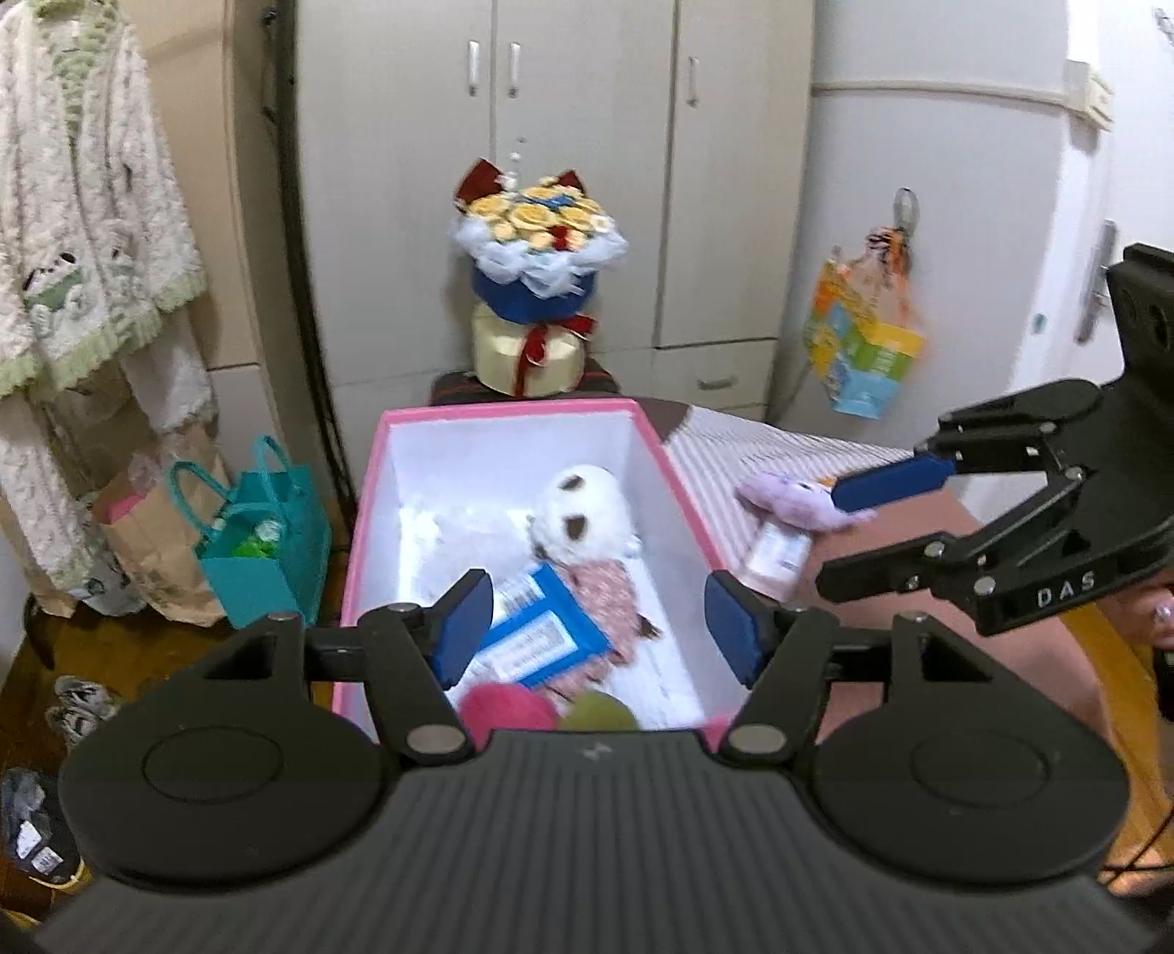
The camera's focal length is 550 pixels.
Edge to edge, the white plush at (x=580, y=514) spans 7.7cm.
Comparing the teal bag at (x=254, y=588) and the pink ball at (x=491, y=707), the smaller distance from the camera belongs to the pink ball.
